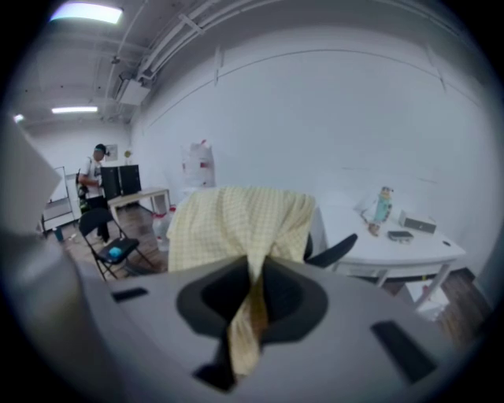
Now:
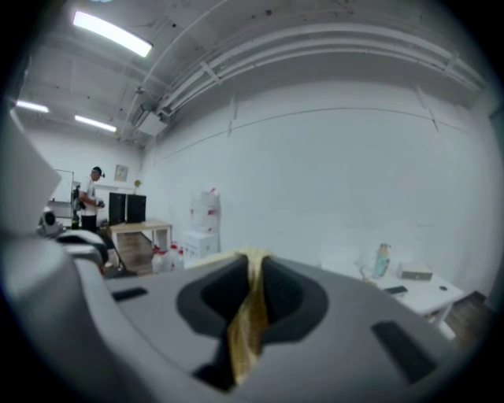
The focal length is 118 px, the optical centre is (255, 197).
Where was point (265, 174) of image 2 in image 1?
[258, 117]
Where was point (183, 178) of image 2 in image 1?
[173, 138]
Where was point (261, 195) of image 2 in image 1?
[254, 140]
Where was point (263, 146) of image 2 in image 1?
[254, 89]
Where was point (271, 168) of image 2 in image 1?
[263, 110]
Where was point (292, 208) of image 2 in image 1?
[288, 151]
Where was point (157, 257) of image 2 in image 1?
[156, 221]
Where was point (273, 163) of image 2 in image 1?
[266, 105]
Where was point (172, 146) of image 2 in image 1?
[158, 110]
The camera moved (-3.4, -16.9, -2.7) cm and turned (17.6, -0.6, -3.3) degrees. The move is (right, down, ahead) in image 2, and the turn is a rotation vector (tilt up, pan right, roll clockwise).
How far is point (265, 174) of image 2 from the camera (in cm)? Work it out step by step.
In image 1: (258, 117)
Lens distortion: too large to triangulate
Depth ≈ 113.5 cm
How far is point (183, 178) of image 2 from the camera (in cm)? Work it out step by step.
In image 1: (173, 138)
Lens distortion: too large to triangulate
Depth ≈ 176.5 cm
